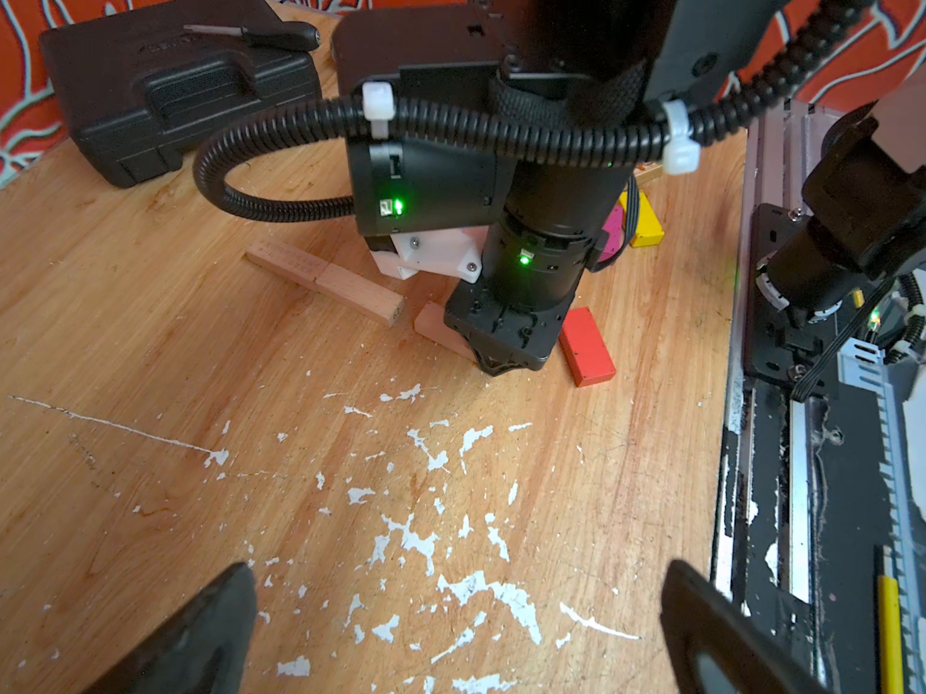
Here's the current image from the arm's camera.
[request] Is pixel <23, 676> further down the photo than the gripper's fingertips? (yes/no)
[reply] yes
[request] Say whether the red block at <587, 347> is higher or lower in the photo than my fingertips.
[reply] higher
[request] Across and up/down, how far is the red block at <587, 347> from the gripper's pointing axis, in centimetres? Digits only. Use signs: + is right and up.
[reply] (+10.5, -6.1)
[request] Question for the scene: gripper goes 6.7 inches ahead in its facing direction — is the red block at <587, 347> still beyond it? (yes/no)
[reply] yes
